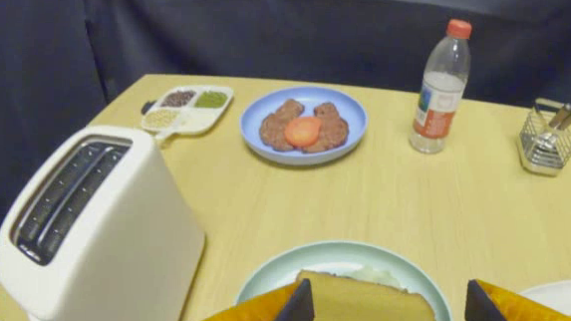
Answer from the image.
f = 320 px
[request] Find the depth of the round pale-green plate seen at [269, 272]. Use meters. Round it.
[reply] The round pale-green plate seen at [269, 272] sits about 0.31 meters away.
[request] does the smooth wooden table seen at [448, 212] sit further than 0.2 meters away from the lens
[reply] yes
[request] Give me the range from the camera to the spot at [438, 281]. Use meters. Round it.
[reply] Roughly 0.30 meters from the viewpoint.
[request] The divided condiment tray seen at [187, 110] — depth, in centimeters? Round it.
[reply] About 58 centimeters from the camera.
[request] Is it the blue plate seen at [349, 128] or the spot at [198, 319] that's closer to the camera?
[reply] The spot at [198, 319] is closest.
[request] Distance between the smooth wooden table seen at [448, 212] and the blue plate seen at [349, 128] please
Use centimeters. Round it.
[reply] Around 22 centimeters.
